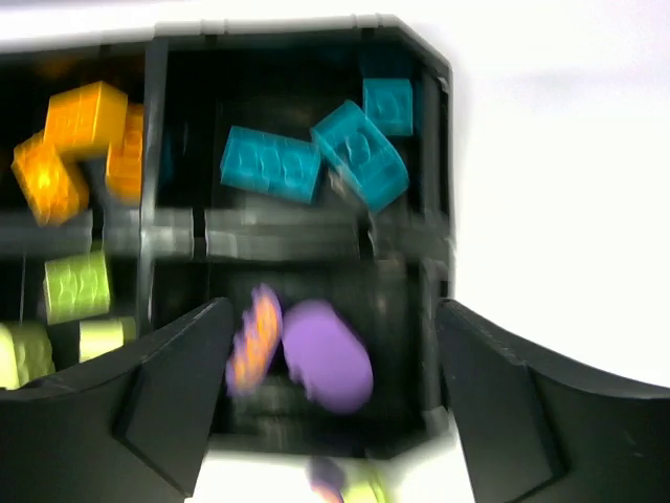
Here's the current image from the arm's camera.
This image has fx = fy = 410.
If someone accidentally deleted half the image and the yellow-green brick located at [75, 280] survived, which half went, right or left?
right
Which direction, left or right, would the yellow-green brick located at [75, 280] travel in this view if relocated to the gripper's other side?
right
